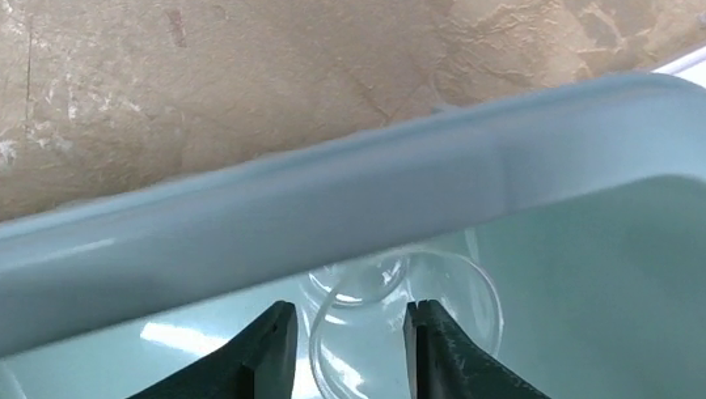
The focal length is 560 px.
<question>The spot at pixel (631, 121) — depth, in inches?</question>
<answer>~3 in</answer>
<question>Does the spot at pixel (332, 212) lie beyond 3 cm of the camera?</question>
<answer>Yes</answer>
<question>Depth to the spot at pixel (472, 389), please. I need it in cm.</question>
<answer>~8 cm</answer>
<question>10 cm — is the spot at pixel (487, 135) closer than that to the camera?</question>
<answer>Yes</answer>
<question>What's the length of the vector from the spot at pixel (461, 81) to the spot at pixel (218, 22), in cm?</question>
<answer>~9 cm</answer>
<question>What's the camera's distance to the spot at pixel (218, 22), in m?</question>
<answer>~0.19 m</answer>
